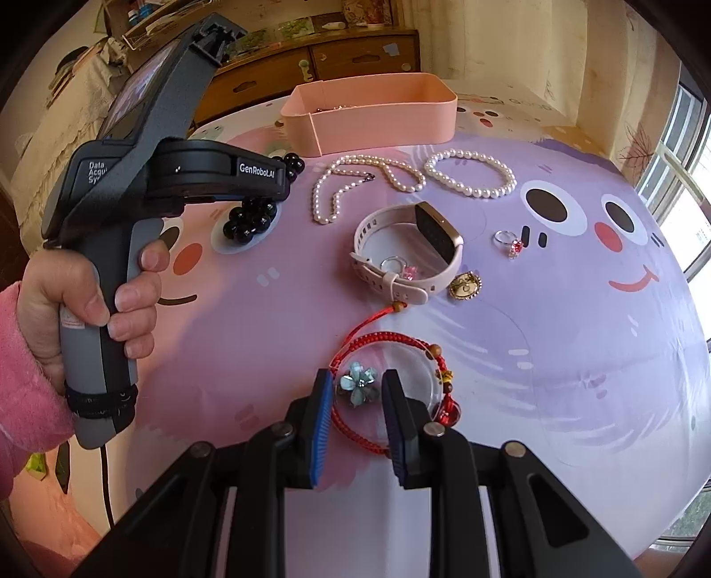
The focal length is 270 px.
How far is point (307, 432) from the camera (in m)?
0.073
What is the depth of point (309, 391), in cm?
13.6
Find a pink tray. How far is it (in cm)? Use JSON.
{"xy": [396, 109], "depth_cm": 19.0}
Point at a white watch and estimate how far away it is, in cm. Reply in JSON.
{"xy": [433, 225], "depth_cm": 14.7}
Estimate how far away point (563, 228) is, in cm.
15.9
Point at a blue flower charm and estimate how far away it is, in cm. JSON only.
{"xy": [356, 384], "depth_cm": 12.9}
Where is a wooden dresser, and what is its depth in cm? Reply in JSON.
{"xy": [240, 91], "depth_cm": 64.6}
